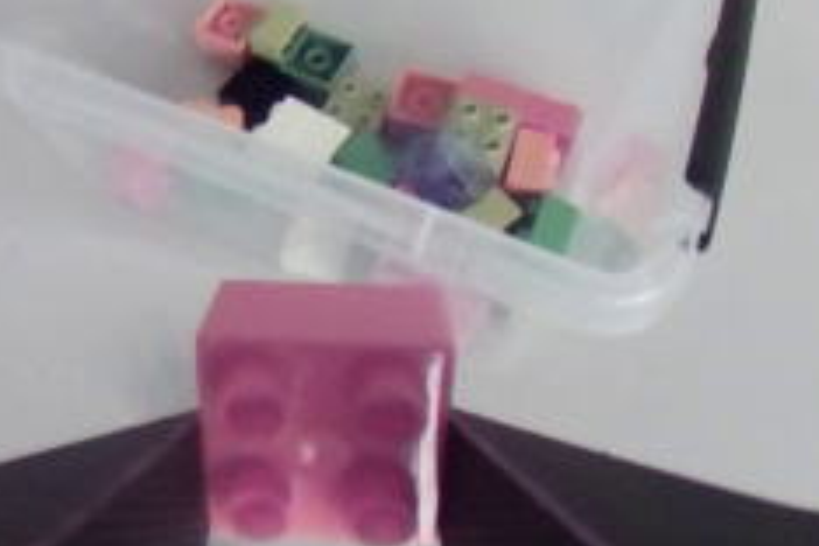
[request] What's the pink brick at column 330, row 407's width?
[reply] It's about 3.0 centimetres across.
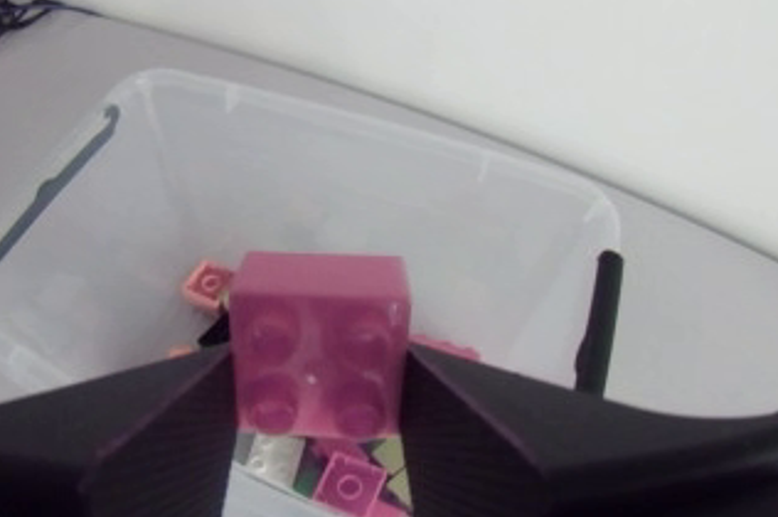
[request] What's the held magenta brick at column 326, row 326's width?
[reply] It's about 3.1 centimetres across.
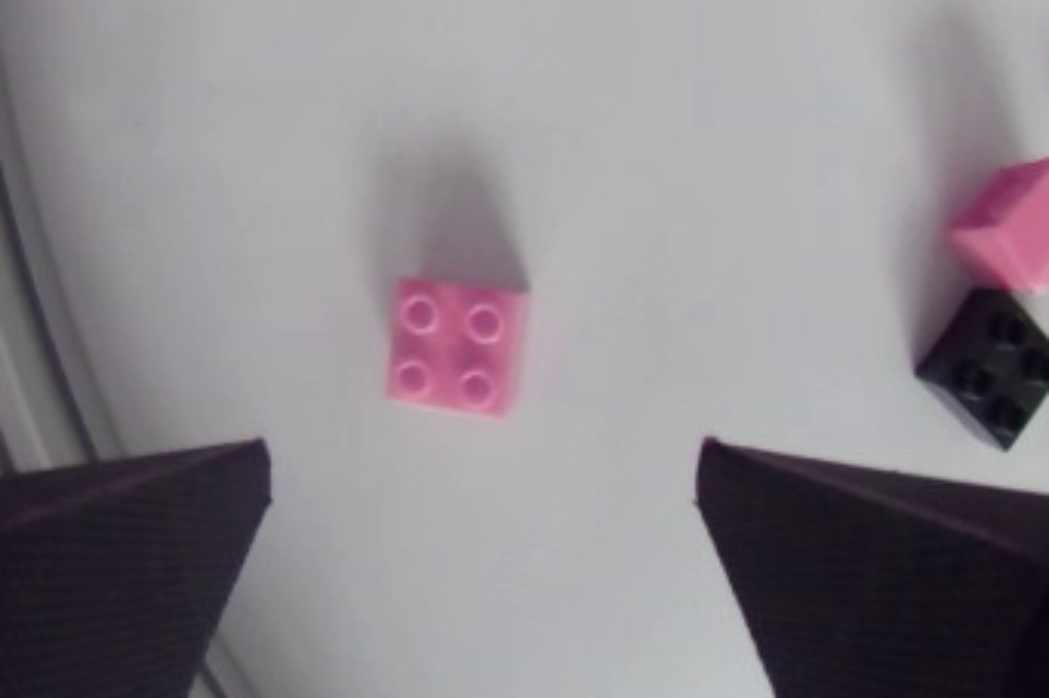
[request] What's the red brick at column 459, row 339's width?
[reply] It's about 3.2 centimetres across.
